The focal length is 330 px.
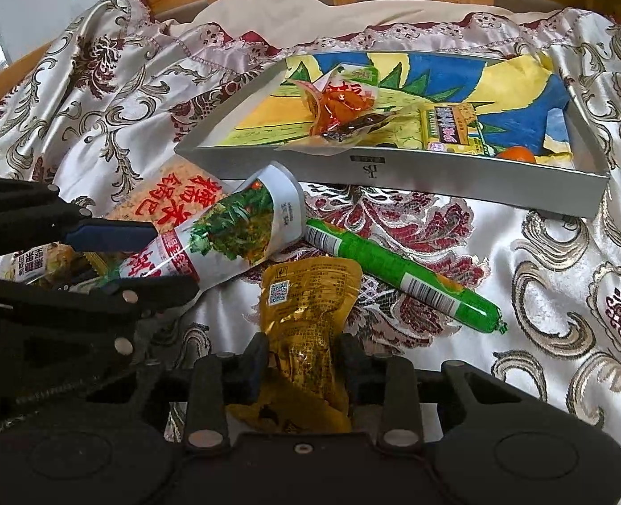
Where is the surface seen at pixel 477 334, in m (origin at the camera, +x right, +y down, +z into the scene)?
(0.090, 0.043, 0.160)

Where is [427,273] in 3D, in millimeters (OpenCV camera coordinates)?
(65, 12, 179)

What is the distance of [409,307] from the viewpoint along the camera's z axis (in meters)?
0.182

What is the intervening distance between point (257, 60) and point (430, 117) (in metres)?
0.343

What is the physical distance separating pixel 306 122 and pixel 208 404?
0.310 meters

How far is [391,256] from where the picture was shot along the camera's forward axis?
19.0 centimetres

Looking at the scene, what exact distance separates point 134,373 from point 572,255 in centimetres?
24.6

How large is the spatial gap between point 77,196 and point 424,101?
362 millimetres

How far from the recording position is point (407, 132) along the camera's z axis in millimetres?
275

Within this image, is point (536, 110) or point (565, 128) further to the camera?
point (536, 110)

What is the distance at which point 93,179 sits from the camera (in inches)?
10.95

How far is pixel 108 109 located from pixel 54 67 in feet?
0.482

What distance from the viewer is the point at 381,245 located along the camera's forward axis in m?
0.205

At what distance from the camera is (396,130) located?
27.9 cm

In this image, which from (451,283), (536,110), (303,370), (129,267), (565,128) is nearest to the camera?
(303,370)

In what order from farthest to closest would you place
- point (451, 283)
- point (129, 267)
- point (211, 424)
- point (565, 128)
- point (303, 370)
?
point (565, 128) > point (451, 283) > point (129, 267) > point (303, 370) > point (211, 424)

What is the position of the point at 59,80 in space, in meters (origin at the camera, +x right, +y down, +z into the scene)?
(-0.381, -0.267, 0.350)

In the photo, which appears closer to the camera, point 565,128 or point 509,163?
point 509,163

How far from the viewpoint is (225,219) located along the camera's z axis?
0.549 ft

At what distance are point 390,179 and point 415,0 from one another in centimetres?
50.3

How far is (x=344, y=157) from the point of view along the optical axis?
22.0 cm

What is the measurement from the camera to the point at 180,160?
0.231 m

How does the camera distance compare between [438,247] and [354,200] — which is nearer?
[438,247]
